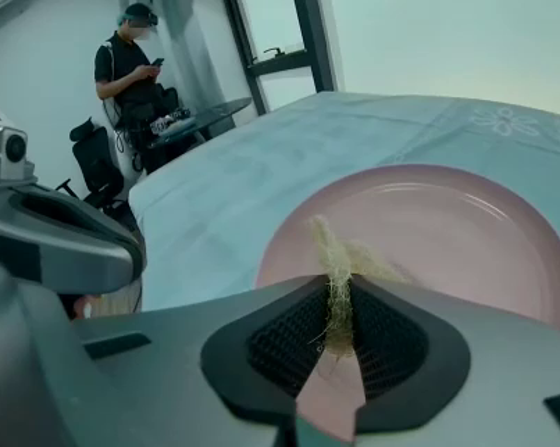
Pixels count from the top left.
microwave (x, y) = Can't see any microwave
camera depth of the plate at (452, 238) = 166 mm
pixel (216, 228) camera depth = 314 mm
pixel (202, 102) distance from lens = 2224 mm
